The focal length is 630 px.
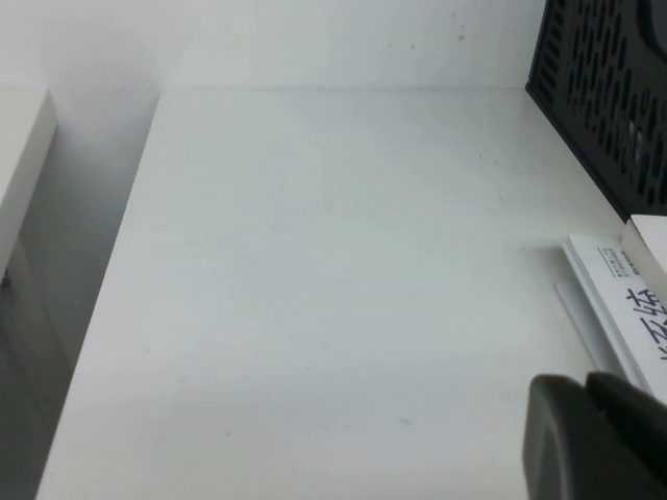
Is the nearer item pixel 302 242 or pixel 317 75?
pixel 302 242

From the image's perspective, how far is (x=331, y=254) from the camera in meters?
0.387

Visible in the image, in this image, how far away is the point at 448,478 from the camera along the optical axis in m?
0.278

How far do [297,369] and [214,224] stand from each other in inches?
4.94

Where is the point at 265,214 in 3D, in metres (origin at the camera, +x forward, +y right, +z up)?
(0.411, -0.042, 0.033)

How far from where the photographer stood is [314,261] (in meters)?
0.379

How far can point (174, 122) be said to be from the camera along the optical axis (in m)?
0.487

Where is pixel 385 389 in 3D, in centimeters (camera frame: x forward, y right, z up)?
(31.1, 2.7, -6.2)

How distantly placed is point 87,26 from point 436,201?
308mm

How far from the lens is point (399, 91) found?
58.5cm

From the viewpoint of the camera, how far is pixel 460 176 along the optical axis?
48.2 cm

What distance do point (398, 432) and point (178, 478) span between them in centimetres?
9.9

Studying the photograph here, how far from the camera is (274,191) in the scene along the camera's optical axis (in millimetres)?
432

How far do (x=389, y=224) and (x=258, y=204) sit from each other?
8.8cm

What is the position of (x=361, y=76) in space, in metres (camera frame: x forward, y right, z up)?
(0.569, 0.028, 0.169)

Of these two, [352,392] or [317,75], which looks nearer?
[352,392]

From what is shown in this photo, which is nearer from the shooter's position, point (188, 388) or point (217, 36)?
point (188, 388)

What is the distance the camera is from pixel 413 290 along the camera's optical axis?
0.373 metres

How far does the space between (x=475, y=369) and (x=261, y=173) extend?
20.9 cm

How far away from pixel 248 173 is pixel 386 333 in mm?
170

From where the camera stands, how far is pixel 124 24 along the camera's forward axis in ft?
1.662
